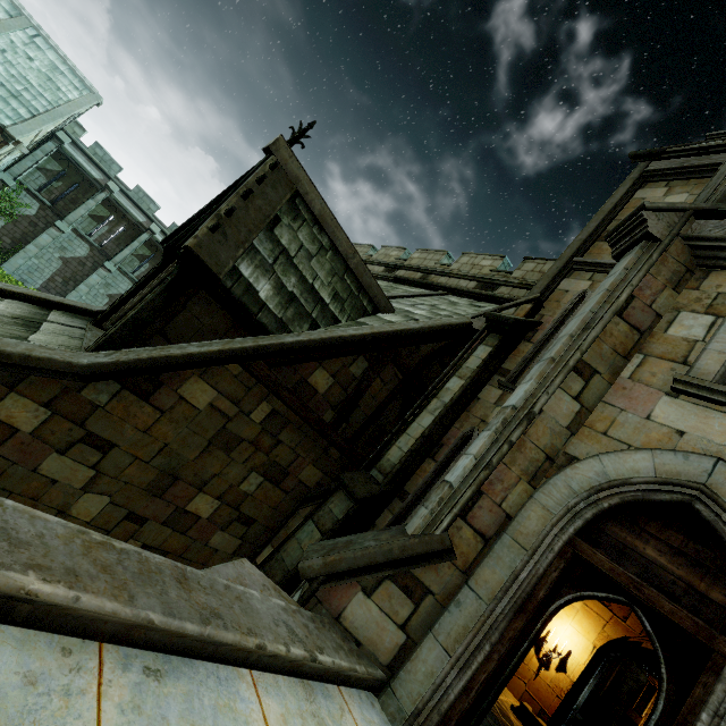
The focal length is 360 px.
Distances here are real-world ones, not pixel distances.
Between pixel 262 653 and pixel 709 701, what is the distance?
361cm

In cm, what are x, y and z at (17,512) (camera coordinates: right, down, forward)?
(-209, 90, 219)

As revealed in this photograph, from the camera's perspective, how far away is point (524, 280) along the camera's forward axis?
12.3 m

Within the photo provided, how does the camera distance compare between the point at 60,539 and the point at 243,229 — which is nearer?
the point at 60,539

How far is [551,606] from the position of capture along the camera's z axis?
3910 millimetres

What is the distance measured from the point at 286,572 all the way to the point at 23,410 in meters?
4.97

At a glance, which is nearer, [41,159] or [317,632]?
[317,632]

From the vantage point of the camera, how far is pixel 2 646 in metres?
1.80

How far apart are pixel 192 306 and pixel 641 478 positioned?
23.5ft

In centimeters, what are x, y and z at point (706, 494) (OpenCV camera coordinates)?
(348, 133, 368)

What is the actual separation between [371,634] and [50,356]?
5.54 meters

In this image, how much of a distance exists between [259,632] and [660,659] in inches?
141

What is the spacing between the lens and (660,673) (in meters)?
3.24

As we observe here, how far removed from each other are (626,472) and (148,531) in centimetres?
768

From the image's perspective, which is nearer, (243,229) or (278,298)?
(243,229)

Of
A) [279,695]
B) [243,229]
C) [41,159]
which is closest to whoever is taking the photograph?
[279,695]

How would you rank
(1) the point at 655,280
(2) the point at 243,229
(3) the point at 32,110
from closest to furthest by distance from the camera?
1. (1) the point at 655,280
2. (2) the point at 243,229
3. (3) the point at 32,110

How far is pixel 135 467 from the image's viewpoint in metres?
6.25

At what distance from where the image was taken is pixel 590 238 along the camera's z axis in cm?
940

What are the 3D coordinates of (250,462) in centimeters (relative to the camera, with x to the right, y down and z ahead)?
(-232, 204, 745)

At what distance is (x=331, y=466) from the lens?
8.72 metres

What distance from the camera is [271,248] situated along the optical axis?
24.6 feet

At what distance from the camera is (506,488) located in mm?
4648
